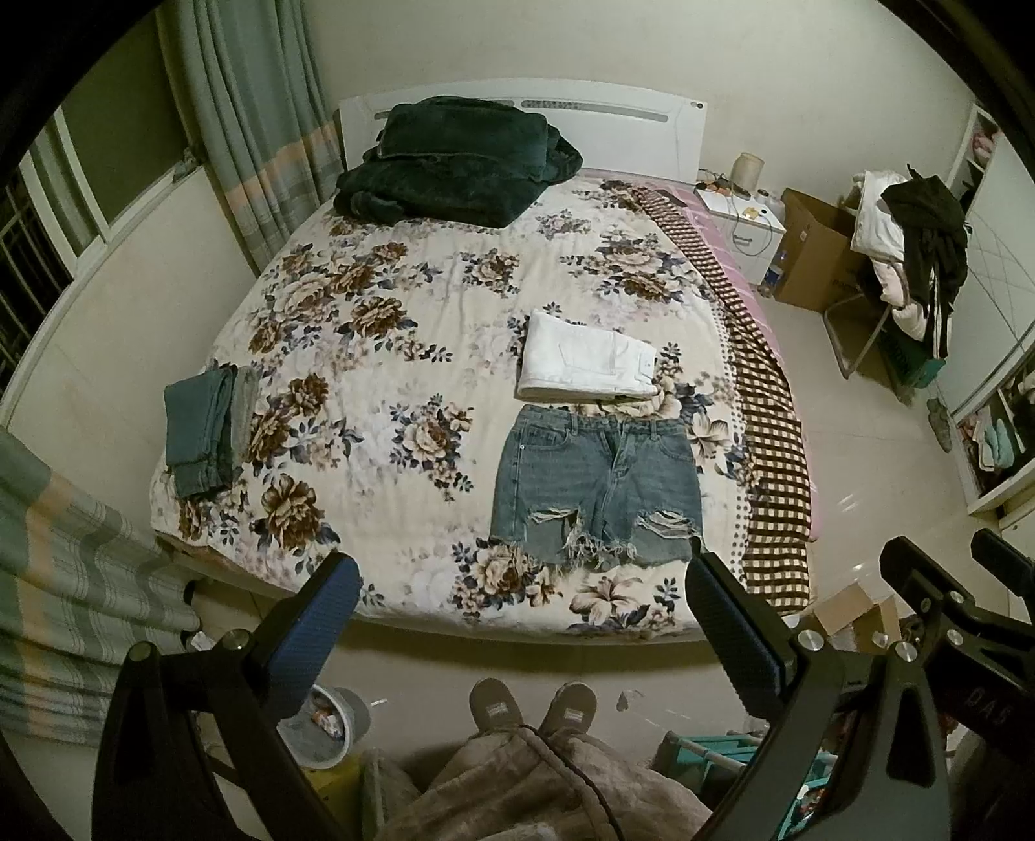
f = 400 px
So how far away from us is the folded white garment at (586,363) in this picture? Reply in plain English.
About 96.3 cm.
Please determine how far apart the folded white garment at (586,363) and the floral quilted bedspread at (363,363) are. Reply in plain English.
It's about 59.7 cm.
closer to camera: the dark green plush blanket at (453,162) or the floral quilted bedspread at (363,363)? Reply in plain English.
The floral quilted bedspread is nearer the lens.
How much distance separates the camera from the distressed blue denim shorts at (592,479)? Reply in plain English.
The distressed blue denim shorts at (592,479) sits about 84.5 cm away.
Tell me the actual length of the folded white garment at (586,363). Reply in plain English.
34.0 cm end to end.
